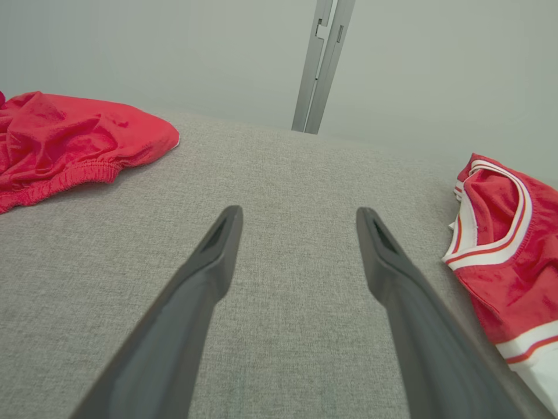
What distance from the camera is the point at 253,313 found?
0.186 m

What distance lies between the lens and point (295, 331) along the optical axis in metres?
0.182

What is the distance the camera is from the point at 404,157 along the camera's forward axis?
1.407 feet

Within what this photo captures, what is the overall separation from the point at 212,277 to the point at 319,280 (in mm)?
146

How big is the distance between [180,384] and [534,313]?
0.243m

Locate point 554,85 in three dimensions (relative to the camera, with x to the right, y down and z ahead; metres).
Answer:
(0.714, -0.321, 0.669)

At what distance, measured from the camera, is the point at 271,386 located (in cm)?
15.9

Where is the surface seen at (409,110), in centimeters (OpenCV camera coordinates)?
(34.1, -25.8, 71.6)

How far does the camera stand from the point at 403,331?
0.066 metres

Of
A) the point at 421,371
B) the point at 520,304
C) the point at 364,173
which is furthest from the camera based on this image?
the point at 364,173

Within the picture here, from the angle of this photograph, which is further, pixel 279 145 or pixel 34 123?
pixel 279 145

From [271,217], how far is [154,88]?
0.610 metres

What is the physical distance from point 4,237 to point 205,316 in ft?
0.696

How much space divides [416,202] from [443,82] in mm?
534

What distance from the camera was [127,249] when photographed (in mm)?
206

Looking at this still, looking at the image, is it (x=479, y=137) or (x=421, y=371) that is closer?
(x=421, y=371)

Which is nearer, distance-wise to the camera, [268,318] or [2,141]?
[268,318]

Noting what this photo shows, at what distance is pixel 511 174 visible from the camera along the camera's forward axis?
0.269 metres

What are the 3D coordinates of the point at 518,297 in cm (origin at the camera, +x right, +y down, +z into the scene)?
(17.8, 6.5, 20.0)

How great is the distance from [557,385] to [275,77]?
0.687m

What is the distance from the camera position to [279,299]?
0.643 ft

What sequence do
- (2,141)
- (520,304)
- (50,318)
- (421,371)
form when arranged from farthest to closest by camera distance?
(2,141)
(520,304)
(50,318)
(421,371)

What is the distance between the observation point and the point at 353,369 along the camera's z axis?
0.564ft
